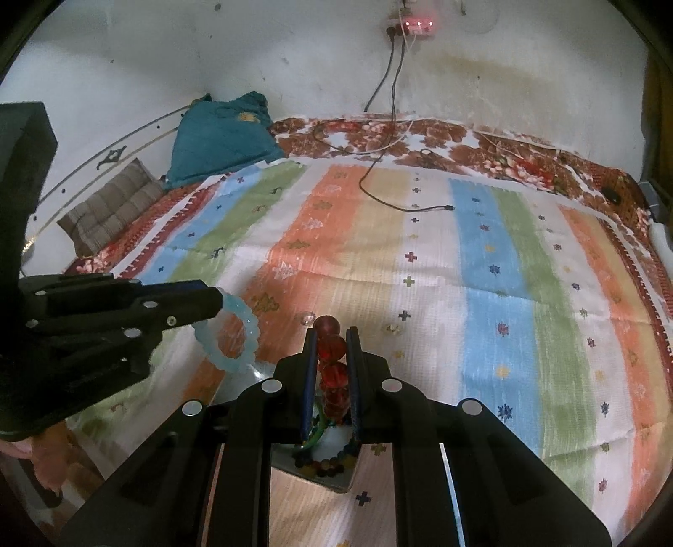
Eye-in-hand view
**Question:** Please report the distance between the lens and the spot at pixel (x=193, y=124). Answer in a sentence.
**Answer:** From where the picture was taken, the spot at pixel (x=193, y=124) is about 81.0cm away.

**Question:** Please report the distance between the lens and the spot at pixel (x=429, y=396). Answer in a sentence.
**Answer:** From where the picture was taken, the spot at pixel (x=429, y=396) is about 24.8cm away.

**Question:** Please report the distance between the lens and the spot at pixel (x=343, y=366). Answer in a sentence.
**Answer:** From where the picture was taken, the spot at pixel (x=343, y=366) is about 11.7cm away.

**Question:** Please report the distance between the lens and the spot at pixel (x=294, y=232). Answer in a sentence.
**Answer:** From where the picture was taken, the spot at pixel (x=294, y=232) is about 47.0cm away.

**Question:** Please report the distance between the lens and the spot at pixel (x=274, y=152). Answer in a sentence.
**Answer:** From where the picture was taken, the spot at pixel (x=274, y=152) is about 75.8cm away.

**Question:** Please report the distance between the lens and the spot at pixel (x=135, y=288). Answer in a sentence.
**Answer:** From where the picture was taken, the spot at pixel (x=135, y=288) is about 11.2cm away.

